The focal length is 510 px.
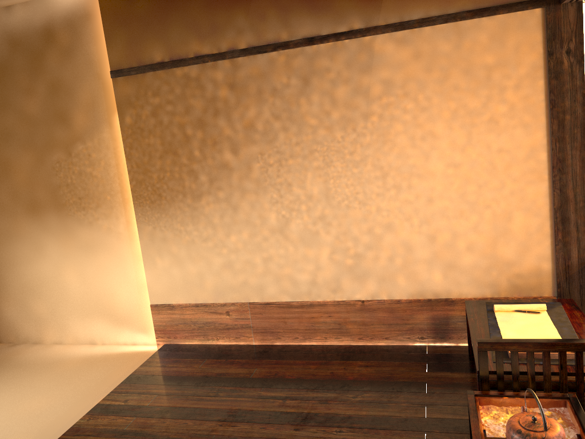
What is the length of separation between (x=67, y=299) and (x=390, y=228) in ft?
8.76

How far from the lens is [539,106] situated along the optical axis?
9.56 ft

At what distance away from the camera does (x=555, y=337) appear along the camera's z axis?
8.21ft

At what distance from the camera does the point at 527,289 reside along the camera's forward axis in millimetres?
3118

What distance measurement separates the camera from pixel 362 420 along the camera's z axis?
2.59m

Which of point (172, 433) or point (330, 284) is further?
point (330, 284)

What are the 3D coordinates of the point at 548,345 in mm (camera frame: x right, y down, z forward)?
(1080, 594, 2139)

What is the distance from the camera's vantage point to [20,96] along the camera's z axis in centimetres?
387

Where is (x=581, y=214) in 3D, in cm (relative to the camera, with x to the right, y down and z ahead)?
(168, 5, 295)

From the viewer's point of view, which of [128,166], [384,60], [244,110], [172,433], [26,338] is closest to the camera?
[172,433]

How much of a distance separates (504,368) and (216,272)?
80.8 inches

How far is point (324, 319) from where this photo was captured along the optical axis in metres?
3.49

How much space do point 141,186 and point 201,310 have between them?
1.01 metres

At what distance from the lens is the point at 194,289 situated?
3734mm

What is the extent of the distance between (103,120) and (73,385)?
188 centimetres

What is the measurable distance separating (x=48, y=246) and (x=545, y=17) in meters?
3.84

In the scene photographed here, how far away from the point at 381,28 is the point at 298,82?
60 centimetres

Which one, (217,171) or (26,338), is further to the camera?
(26,338)

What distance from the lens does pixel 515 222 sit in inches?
121

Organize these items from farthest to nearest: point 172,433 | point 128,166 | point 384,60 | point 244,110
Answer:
point 128,166, point 244,110, point 384,60, point 172,433

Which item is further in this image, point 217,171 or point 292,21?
point 217,171

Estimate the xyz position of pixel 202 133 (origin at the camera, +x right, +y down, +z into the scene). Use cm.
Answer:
(-62, -49, 349)

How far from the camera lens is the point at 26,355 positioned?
4054mm
